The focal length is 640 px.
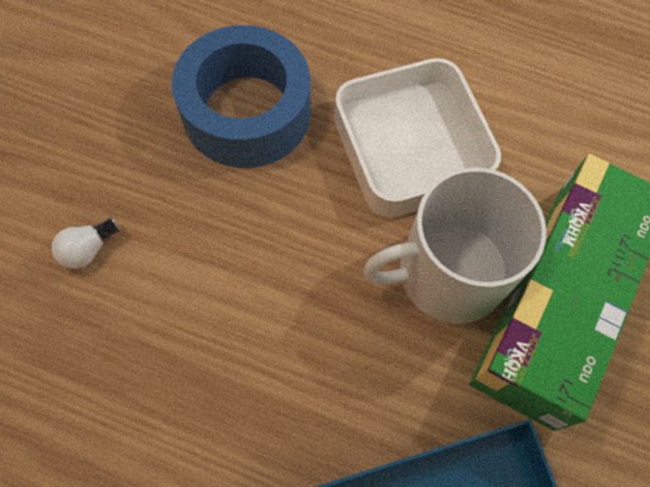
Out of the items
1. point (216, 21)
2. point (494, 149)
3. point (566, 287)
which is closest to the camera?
point (566, 287)

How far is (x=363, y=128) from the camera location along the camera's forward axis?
577 millimetres

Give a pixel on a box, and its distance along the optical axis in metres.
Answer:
[574, 296], 0.455 metres

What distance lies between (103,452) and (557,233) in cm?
37.3

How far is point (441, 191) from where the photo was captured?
473 mm

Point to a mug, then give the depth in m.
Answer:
(468, 242), 0.536 m

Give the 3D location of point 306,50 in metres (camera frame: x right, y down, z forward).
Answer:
(-0.018, -0.184, 0.612)

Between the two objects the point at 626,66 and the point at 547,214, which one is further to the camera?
the point at 626,66

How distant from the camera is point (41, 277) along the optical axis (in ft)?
1.713

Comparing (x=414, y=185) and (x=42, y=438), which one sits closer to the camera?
(x=42, y=438)

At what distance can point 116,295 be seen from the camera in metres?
0.517

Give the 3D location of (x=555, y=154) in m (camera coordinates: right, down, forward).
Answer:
(0.210, -0.081, 0.574)

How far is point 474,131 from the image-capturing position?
1.868 feet

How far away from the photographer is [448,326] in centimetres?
51.2

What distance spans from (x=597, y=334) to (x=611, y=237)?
79 millimetres

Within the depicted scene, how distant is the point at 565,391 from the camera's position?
0.429 m

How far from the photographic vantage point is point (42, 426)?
479 mm

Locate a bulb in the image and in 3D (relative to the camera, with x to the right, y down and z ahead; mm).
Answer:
[81,243], at (-188, 0, 502)

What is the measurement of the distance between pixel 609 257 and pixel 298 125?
0.270 m

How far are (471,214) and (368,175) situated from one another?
91mm
